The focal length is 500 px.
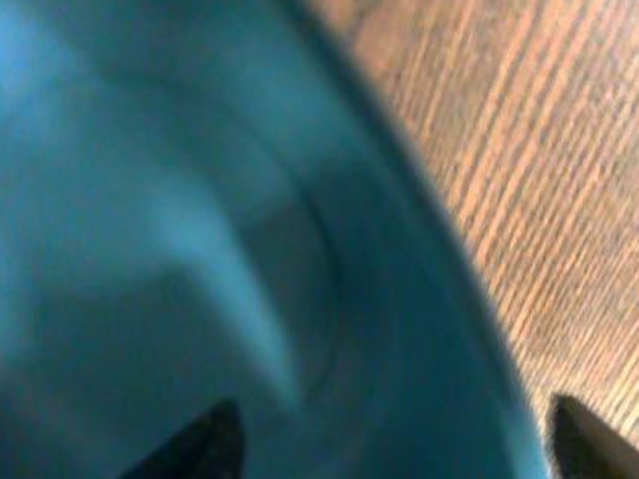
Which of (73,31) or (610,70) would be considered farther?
(73,31)

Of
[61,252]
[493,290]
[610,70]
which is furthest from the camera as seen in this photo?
[61,252]

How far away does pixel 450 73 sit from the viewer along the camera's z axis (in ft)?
0.283

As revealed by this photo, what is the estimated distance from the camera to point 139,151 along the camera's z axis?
0.107m

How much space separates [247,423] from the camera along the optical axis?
12.3cm

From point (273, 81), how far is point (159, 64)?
0.023 meters

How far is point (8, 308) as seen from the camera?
0.436 feet

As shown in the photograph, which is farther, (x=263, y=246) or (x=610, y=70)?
(x=263, y=246)

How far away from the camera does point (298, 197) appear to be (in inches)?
3.87

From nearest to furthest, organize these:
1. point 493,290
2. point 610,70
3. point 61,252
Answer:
point 610,70 → point 493,290 → point 61,252

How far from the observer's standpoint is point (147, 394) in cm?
13.0

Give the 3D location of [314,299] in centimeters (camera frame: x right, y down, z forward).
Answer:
(-0.1, 1.3, 10.6)

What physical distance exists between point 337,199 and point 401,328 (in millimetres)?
30

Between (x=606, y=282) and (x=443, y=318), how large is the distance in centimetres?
3.3

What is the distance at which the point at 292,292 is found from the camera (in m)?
0.107

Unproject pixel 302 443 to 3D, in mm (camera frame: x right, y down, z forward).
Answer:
(-4, 49, 120)

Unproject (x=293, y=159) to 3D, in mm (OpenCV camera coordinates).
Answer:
(-5, -15, 96)

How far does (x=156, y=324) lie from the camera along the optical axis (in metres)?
0.121

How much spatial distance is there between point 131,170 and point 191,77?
0.083ft

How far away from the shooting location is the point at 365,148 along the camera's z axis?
9.1 centimetres

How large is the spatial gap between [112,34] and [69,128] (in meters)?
0.024

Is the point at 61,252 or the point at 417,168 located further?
the point at 61,252

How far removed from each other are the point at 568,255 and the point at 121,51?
0.308 feet
